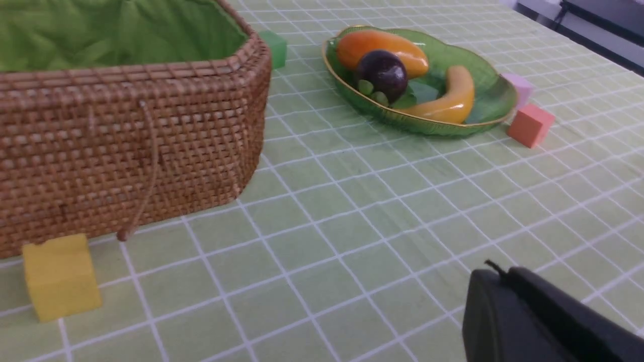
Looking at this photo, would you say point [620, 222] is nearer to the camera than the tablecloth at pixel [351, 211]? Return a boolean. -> false
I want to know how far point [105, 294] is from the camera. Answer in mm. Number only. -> 300
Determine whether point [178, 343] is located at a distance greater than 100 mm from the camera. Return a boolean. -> true
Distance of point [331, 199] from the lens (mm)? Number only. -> 422
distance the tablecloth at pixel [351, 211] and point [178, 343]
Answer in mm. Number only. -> 191
